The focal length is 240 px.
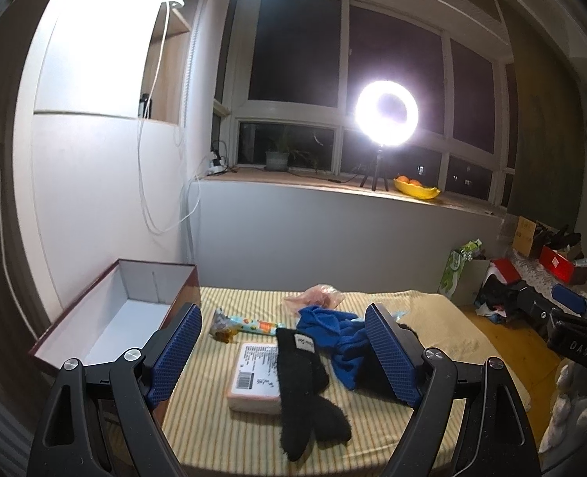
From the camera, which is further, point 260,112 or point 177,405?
point 260,112

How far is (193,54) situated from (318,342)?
0.918 m

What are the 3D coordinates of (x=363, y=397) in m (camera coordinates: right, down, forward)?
(0.104, 0.232, 0.287)

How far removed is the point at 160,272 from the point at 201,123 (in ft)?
2.194

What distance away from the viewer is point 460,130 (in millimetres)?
1419

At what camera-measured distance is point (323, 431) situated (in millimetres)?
214

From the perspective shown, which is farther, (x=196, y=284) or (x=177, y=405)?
(x=196, y=284)

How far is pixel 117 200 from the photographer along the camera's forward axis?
15.53 inches

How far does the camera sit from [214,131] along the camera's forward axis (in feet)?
4.035

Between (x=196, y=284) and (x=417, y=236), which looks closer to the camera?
(x=196, y=284)

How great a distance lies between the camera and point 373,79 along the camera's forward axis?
130.2cm

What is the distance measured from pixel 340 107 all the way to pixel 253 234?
1065 millimetres

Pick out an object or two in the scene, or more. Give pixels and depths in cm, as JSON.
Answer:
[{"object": "yellow striped mattress", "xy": [218, 429], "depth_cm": 22.1}, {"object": "flat white labelled packet", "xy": [250, 375], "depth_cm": 27.0}]

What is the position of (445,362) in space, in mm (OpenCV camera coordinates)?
(56, 45, 66)

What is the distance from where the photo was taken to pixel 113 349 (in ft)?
0.963

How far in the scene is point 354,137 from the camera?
143.7 cm

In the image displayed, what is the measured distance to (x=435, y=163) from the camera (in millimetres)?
1528

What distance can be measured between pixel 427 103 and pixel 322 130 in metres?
0.863
